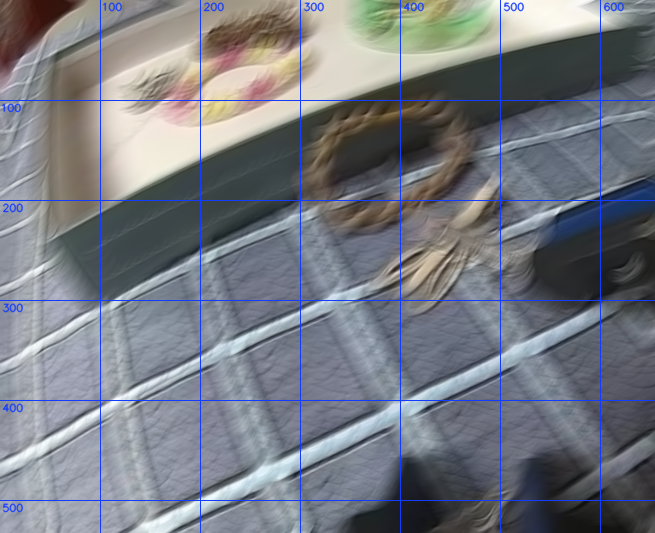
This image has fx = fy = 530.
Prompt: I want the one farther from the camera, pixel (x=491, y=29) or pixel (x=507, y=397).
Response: pixel (x=491, y=29)

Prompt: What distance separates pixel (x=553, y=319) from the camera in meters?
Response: 0.147 m

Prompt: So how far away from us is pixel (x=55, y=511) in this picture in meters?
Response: 0.134 m

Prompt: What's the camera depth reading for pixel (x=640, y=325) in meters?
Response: 0.139 m

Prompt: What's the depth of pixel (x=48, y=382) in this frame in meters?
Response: 0.166 m

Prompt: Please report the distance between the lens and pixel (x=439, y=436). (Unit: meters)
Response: 0.129 m

